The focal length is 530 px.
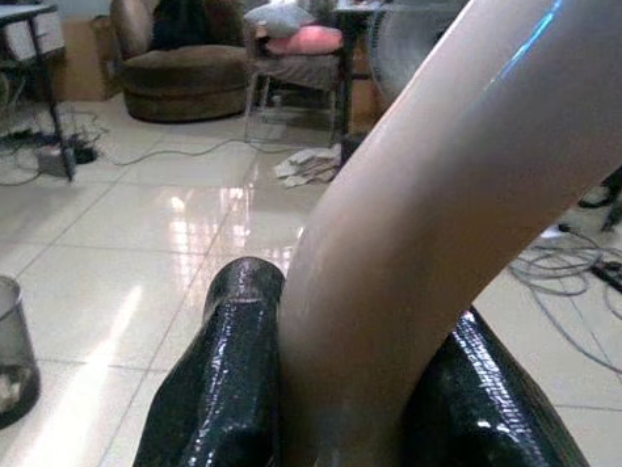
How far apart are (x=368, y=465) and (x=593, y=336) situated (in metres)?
1.387

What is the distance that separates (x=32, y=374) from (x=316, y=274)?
1.144 metres

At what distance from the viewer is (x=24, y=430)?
0.987 metres

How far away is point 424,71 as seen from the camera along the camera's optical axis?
6.9cm

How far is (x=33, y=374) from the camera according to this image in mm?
1033

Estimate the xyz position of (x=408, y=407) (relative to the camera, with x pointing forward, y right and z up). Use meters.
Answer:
(0.069, 0.013, -0.023)

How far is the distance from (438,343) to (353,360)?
1.1cm

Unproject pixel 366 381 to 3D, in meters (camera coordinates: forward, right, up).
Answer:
(0.065, 0.007, -0.018)

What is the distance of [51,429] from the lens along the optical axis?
0.993 m

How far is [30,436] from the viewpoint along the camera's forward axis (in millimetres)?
979

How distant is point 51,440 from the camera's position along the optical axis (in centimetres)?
97.2

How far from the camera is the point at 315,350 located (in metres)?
0.066

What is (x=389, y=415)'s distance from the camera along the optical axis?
68 millimetres

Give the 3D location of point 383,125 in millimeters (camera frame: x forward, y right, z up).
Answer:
(66, 9, 13)

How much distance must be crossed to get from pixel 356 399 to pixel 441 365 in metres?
0.011

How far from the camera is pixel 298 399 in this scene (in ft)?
0.230
